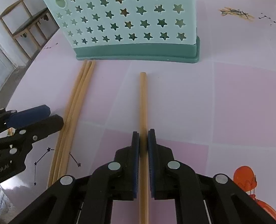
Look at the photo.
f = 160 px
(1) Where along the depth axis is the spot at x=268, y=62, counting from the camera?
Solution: 13.5 centimetres.
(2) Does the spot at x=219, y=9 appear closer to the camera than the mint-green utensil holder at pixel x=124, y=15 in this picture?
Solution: No.
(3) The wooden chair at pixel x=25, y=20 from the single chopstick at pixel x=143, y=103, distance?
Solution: 193.5 centimetres.
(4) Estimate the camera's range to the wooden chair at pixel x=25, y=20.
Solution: 118.3 centimetres.
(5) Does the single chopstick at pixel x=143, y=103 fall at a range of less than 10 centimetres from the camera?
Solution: No.
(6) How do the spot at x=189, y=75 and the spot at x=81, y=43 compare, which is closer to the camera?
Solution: The spot at x=189, y=75.
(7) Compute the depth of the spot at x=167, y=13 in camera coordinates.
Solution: 12.3 centimetres.
